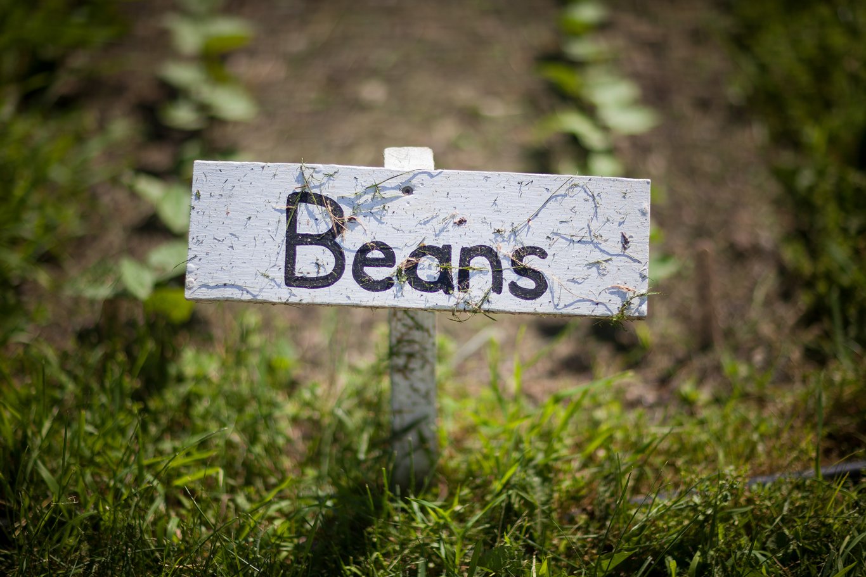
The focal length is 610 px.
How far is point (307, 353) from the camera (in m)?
0.627
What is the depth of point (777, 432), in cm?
51.2
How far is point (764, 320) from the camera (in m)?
0.636
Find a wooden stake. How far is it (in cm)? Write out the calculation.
Location: (413, 368)
Edge pixels: (408, 147), (413, 487)
Size in pixels = √((413 - 408)² + (487 - 147)²) = 340 px
True size ≈ 26.0 cm
Distance from the camera = focal length · true size / size in pixels = 610 · 26.0 / 340 = 46.6 cm
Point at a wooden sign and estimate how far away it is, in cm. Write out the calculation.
Location: (418, 240)
Edge pixels: (189, 230), (647, 247)
Size in pixels = √((647 - 189)² + (247 - 230)²) = 458 px
True size ≈ 29.5 cm
Distance from the camera = focal length · true size / size in pixels = 610 · 29.5 / 458 = 39.3 cm
